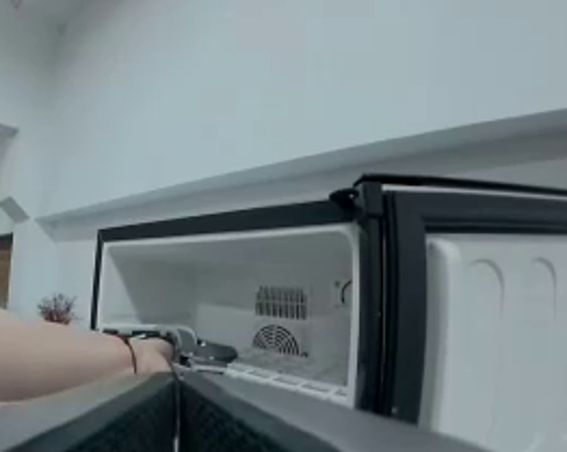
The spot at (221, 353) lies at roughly 387 mm from the camera.
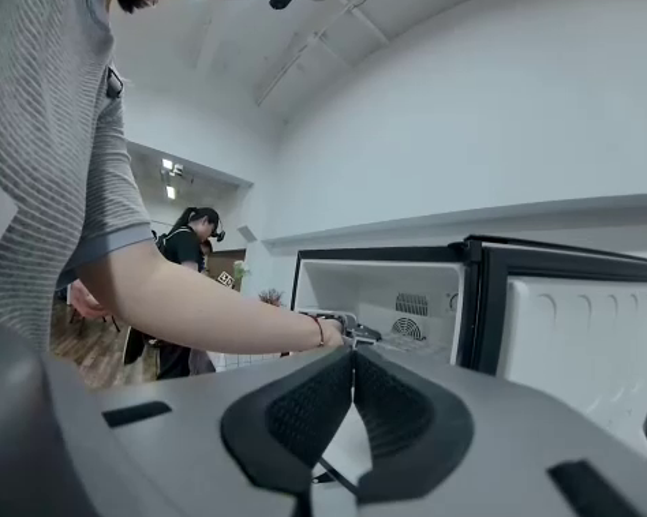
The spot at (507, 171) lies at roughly 574 mm from the camera.
